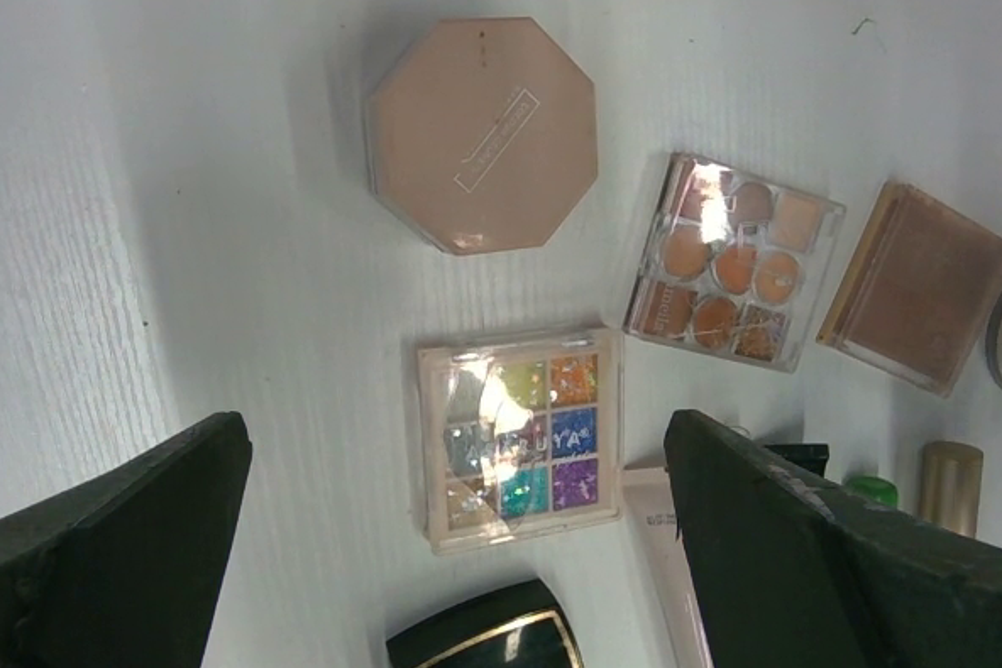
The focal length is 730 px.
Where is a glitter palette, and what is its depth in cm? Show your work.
Location: (520, 396)
Edges: (518, 337), (528, 534)
Apparent size = sqrt((528 - 518)^2 + (534 - 337)^2) = 197 px
Physical size ≈ 7.1 cm
Depth = focal length * physical size / apparent size = 730 * 7.1 / 197 = 26.3 cm
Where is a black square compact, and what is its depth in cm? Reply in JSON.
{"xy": [486, 660], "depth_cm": 25.0}
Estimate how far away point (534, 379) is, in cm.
24.7
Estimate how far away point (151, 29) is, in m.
0.198
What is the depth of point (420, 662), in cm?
24.4
